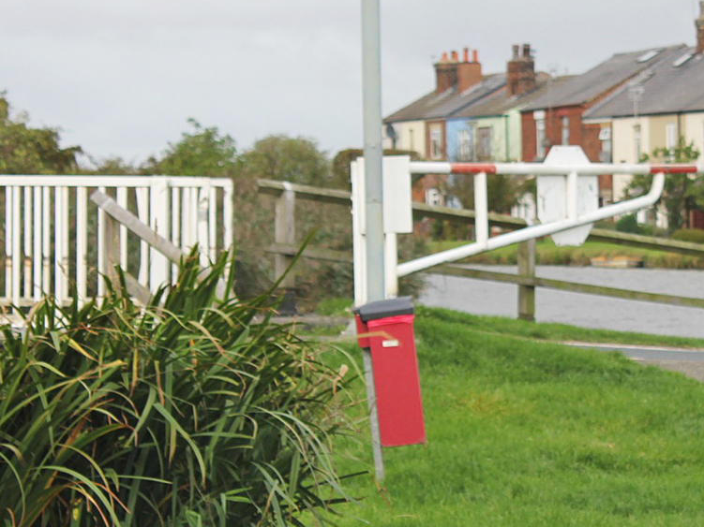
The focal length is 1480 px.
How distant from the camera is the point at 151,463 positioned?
601 centimetres

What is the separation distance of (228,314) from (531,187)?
56020mm

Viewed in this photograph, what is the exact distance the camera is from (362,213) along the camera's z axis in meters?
11.4

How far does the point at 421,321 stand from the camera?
41.3ft

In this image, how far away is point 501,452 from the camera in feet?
28.8

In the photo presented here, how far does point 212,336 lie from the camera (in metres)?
6.12

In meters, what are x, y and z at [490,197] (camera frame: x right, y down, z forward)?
(5.61, -2.70, 59.72)

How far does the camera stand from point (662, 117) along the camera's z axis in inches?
2561

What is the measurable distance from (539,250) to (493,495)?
46.5 metres

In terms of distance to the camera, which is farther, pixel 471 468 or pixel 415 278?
pixel 415 278

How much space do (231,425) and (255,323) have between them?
2.57 feet

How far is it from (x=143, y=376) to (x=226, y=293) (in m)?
0.80

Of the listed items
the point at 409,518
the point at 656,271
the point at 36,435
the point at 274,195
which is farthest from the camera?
the point at 656,271

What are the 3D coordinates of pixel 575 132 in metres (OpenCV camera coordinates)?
(10.93, -6.46, 71.97)

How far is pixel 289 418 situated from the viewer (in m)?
6.18

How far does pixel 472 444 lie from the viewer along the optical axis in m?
8.98

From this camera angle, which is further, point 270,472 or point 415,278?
point 415,278

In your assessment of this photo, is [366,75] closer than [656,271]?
Yes

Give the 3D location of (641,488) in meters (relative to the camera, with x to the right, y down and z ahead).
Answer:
(1.57, 1.23, 7.94)

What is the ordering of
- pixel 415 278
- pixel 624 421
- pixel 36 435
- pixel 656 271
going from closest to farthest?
pixel 36 435 < pixel 624 421 < pixel 415 278 < pixel 656 271

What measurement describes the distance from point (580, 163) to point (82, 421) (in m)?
7.72

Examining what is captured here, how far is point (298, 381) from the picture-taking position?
649 cm

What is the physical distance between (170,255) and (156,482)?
2108mm
